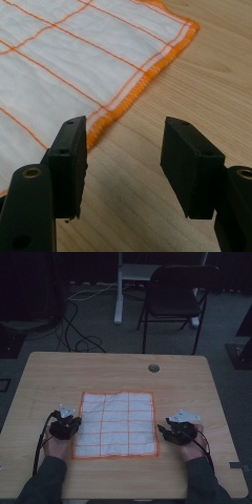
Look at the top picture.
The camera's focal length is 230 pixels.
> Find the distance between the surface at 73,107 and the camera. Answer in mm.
Roughly 151 millimetres.
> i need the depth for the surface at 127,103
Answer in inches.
Roughly 6.3 inches.
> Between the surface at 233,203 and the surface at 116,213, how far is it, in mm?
Roughly 70 millimetres.
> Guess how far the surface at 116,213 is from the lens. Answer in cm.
Roughly 12.0 centimetres.
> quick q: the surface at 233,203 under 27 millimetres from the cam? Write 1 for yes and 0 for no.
0
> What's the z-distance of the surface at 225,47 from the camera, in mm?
Roughly 206 millimetres.
